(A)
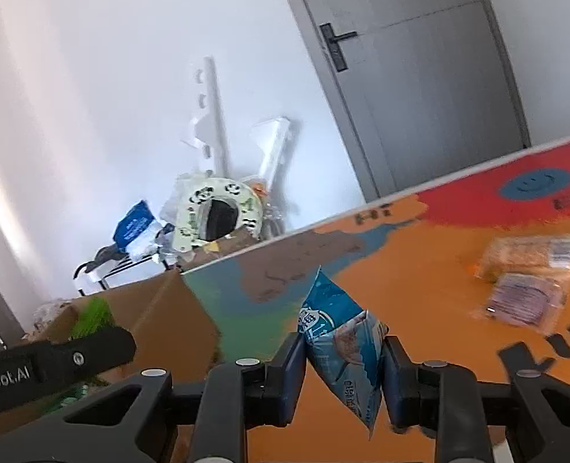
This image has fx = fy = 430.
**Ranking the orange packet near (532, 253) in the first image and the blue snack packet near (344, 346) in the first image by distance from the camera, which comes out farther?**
orange packet

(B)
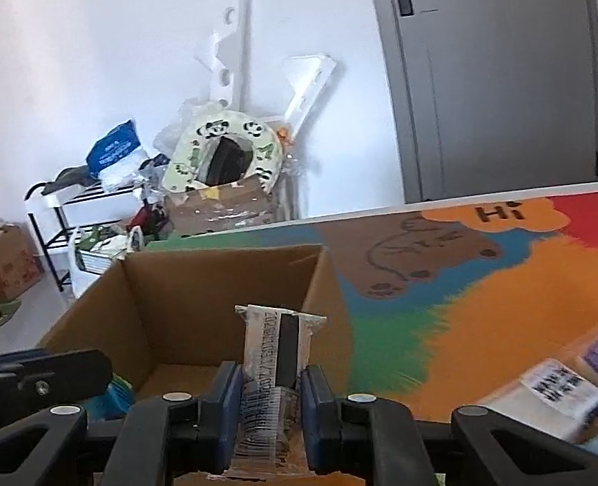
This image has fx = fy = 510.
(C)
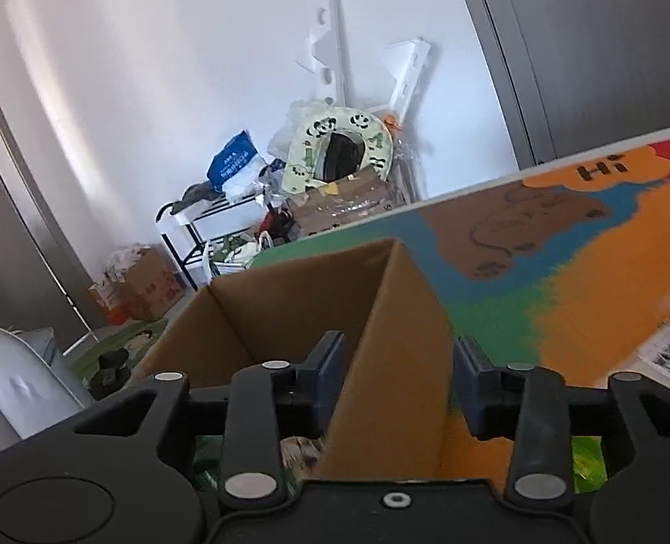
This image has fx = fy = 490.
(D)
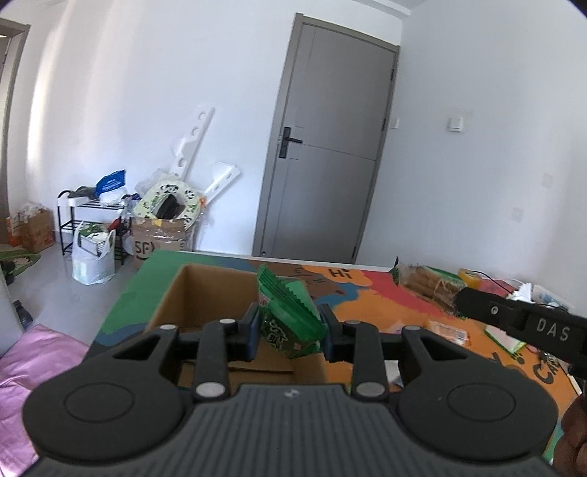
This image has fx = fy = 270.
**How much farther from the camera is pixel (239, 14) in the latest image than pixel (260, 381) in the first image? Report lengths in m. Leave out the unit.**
1.30

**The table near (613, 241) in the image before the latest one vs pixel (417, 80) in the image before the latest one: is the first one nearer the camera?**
yes

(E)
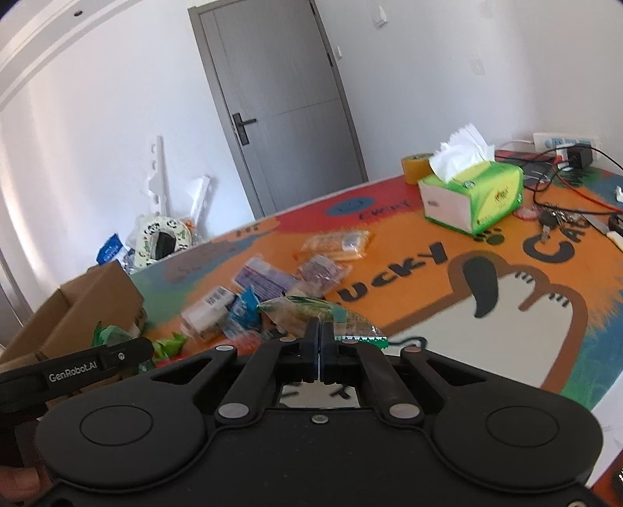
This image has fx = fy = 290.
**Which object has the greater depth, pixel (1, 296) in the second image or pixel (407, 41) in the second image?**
pixel (1, 296) in the second image

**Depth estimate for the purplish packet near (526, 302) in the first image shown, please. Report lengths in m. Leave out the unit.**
0.26

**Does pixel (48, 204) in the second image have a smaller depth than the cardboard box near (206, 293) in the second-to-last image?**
no

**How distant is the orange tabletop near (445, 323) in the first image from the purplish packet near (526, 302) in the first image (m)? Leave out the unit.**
0.07

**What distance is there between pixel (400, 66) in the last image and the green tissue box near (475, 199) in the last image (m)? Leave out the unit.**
1.08

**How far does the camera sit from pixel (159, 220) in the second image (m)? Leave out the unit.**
2.04

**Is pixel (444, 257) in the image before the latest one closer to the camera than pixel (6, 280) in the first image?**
yes

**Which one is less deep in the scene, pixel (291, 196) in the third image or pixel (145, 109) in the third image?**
pixel (291, 196) in the third image

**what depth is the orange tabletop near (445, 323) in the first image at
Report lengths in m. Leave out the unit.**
0.31

